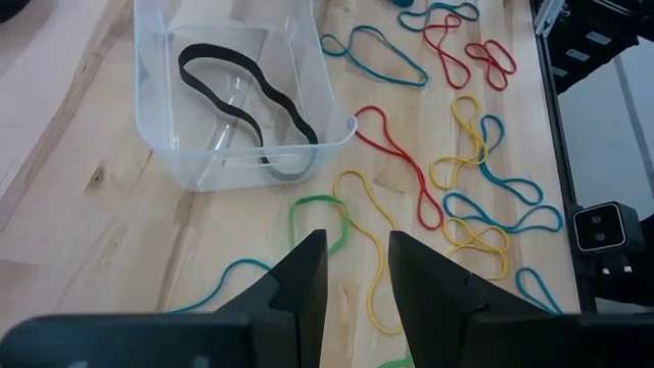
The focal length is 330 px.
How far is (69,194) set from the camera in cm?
23.4

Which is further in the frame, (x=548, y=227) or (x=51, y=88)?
(x=548, y=227)

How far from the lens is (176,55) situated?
0.985 feet

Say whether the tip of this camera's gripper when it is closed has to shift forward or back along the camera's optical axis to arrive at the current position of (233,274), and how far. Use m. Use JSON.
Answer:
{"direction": "forward", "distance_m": 0.136}

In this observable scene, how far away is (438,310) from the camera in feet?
0.23

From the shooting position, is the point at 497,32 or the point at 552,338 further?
the point at 497,32

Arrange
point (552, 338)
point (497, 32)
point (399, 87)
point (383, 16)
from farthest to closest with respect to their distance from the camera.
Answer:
point (497, 32)
point (383, 16)
point (399, 87)
point (552, 338)

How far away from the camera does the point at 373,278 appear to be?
0.901ft

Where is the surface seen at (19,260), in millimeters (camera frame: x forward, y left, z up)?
(212, 201, -47)

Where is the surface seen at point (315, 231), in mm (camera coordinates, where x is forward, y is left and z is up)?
(106, 5, -14)

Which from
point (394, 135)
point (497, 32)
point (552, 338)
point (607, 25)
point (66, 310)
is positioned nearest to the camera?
point (552, 338)

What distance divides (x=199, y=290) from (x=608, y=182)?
2.07 meters

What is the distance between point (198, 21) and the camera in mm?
322

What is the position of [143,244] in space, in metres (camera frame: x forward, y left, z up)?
(0.236, 0.134, -0.041)

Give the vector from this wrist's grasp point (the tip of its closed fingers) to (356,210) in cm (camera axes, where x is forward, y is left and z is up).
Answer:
(18.4, -1.3, -0.1)

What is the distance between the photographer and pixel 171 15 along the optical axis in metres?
0.32

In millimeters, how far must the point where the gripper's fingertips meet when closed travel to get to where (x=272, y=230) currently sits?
167

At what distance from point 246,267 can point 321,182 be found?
0.10m

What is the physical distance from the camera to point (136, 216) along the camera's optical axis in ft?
0.79

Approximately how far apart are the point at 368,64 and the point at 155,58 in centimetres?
21.1

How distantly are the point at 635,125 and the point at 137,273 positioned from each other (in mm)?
2574

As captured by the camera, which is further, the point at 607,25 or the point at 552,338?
the point at 607,25

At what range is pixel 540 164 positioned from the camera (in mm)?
382

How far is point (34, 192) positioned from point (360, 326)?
10.01 inches

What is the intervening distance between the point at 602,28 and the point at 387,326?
64.1 centimetres

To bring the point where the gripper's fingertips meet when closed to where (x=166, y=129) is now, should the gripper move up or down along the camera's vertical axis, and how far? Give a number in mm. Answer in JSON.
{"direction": "up", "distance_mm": 67}

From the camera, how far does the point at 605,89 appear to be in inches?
77.05
